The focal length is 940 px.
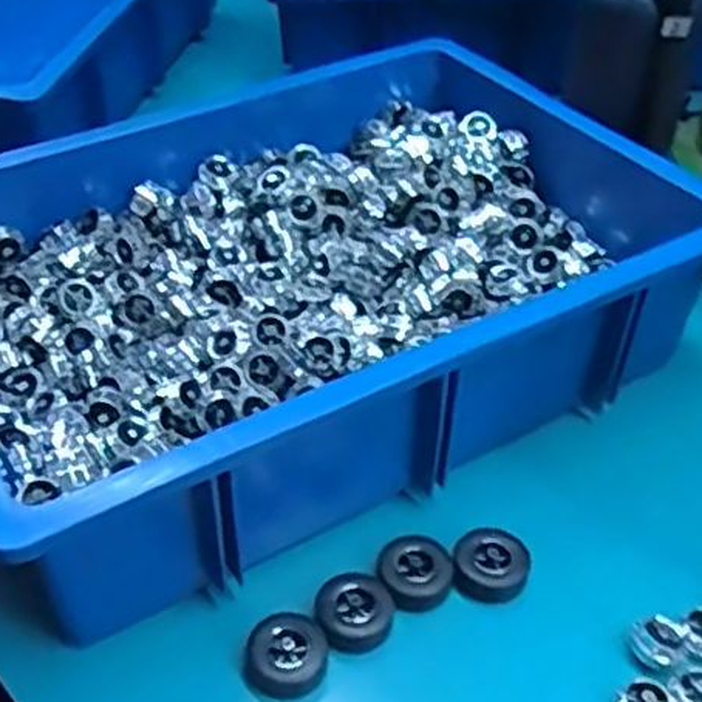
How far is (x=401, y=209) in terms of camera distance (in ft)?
2.178

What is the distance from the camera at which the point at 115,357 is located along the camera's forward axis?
0.566m

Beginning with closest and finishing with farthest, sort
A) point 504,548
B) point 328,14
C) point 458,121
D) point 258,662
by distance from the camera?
point 258,662
point 504,548
point 458,121
point 328,14

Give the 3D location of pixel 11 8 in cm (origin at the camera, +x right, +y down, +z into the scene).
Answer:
(-41.7, -42.0, 114.0)

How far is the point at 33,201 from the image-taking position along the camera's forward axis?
2.070 feet

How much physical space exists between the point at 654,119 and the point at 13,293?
438 millimetres

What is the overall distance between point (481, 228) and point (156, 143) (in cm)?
23.7

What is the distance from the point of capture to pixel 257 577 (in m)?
0.488

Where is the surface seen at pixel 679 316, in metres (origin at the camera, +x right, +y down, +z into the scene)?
(0.206, -0.022, 0.596)

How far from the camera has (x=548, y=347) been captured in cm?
50.5

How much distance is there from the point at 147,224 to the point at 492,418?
0.281m

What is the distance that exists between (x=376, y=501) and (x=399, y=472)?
0.070 ft

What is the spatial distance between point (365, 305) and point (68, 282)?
19.7cm

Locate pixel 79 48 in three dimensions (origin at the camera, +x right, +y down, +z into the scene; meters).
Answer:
(-0.216, -0.240, 0.740)

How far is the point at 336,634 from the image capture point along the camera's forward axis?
0.448 m

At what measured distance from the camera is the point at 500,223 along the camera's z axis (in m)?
0.653

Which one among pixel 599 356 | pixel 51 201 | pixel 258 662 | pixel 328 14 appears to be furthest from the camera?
pixel 328 14

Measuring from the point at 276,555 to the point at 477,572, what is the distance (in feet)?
0.345

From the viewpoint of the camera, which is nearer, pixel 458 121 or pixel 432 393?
pixel 432 393

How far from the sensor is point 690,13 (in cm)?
60.6

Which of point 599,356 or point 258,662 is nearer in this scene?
point 258,662

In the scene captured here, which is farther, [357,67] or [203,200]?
[357,67]

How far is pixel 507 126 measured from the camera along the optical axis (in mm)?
714
